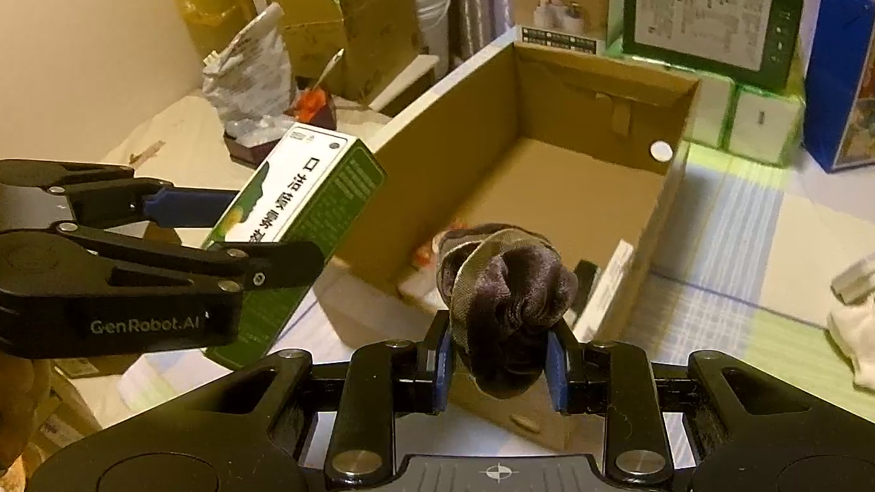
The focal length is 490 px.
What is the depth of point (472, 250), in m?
0.129
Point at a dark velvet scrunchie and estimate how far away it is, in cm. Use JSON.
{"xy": [509, 290], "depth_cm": 12.0}
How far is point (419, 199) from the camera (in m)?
0.442
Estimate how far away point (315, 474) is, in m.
0.056
